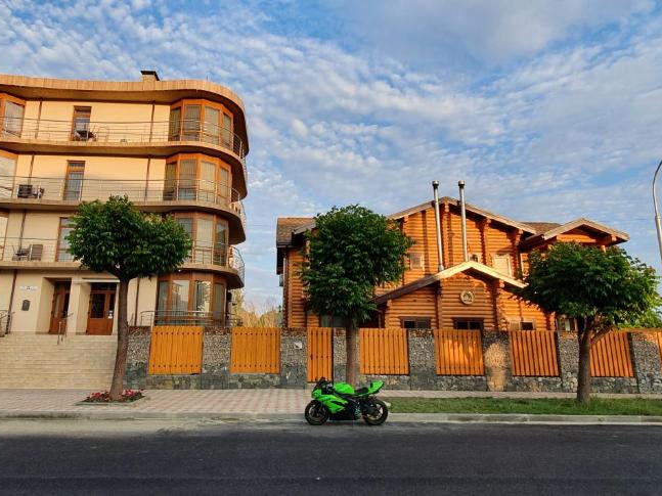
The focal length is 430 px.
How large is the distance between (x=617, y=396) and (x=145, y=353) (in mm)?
16381

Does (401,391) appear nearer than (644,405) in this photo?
No

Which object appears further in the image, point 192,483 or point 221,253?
point 221,253

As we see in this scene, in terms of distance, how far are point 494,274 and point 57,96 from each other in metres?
24.6

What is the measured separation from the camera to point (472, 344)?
16400 millimetres

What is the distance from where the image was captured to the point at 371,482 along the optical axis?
18.4ft

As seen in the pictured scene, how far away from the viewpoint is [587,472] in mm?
6513

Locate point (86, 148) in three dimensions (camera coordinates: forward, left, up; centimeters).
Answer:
(2228, 1340, 543)

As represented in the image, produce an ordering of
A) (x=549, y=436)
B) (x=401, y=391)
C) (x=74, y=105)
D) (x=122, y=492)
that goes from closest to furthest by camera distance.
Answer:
(x=122, y=492) → (x=549, y=436) → (x=401, y=391) → (x=74, y=105)

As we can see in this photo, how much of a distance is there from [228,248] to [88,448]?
16.7 meters

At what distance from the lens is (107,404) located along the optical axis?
428 inches

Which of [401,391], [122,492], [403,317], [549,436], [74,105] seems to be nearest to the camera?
[122,492]

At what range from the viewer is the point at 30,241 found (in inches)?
836

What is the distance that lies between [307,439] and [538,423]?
6.00 metres

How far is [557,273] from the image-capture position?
14293 millimetres

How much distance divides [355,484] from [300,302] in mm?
16982

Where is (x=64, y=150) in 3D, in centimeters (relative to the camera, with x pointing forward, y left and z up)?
(2230, 1466, 535)

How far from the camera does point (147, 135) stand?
22.9 meters

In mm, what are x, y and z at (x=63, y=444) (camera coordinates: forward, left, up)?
(7044, 4651, -3420)

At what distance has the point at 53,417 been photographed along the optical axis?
9.63m

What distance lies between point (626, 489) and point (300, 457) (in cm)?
426

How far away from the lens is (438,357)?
1609 cm
